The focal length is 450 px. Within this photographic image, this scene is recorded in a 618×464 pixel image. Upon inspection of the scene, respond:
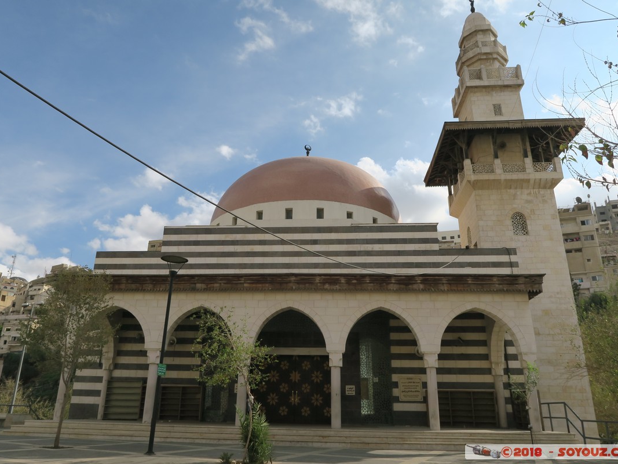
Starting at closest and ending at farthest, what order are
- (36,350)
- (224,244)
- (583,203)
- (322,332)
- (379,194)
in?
(36,350), (322,332), (224,244), (379,194), (583,203)

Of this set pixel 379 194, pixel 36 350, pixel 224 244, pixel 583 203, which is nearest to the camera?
pixel 36 350

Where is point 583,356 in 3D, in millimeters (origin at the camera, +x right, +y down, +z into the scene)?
(11843, 5394, 19961)

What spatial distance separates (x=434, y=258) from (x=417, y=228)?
1889 millimetres

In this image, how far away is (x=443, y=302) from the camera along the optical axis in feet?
58.4

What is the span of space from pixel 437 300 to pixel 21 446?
48.0 ft

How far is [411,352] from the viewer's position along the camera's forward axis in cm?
1997

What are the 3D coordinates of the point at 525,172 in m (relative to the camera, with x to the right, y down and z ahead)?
(10.81, -2.96, 23.01)

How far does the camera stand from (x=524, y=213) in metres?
22.8

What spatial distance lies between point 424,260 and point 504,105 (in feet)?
37.4

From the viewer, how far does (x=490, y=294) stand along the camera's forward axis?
17.8 metres

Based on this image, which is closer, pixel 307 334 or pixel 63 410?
pixel 63 410

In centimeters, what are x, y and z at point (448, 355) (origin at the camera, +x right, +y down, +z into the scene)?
(603, 535, 1982)

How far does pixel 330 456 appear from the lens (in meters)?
12.8

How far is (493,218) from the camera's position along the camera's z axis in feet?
74.8

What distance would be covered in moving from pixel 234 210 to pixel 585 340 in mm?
17976

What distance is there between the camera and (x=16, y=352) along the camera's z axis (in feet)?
194

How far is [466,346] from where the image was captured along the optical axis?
65.2 feet

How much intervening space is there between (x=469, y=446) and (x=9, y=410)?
2570 centimetres

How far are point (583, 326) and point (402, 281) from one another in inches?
355

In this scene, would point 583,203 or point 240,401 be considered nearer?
point 240,401

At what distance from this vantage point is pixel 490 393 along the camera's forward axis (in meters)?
19.3

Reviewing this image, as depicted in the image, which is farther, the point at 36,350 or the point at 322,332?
the point at 322,332
